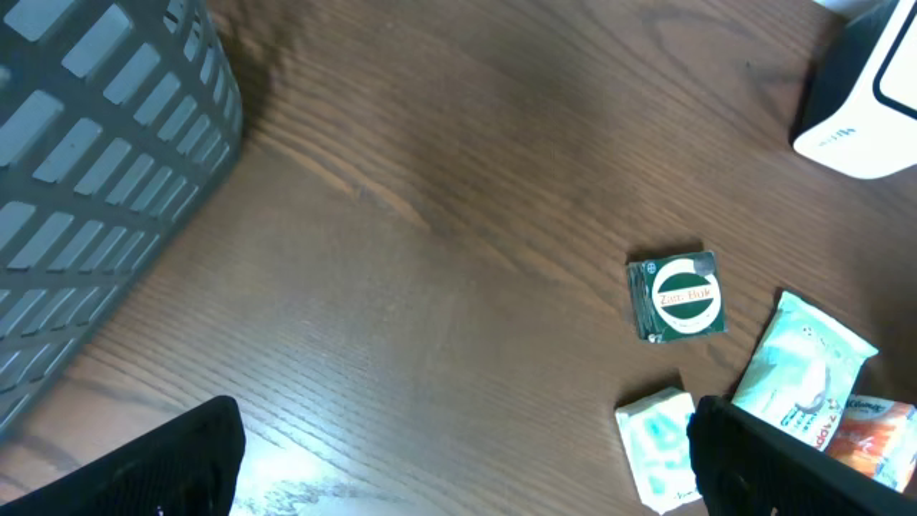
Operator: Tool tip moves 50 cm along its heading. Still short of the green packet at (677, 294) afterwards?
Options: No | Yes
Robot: No
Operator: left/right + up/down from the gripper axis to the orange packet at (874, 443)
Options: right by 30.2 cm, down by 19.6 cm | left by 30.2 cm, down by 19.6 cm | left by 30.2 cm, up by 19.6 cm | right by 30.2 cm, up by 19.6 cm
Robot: right by 30.2 cm, down by 19.6 cm
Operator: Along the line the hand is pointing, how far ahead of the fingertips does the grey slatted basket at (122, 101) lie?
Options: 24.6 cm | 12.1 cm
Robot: 12.1 cm
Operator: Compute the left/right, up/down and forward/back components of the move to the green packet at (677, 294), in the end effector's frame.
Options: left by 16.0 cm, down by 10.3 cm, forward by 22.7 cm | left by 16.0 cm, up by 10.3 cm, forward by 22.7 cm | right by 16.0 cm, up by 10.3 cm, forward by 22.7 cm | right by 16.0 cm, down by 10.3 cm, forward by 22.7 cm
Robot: right by 16.0 cm, down by 10.3 cm, forward by 22.7 cm
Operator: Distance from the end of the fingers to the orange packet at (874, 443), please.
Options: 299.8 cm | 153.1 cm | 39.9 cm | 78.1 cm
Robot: 39.9 cm
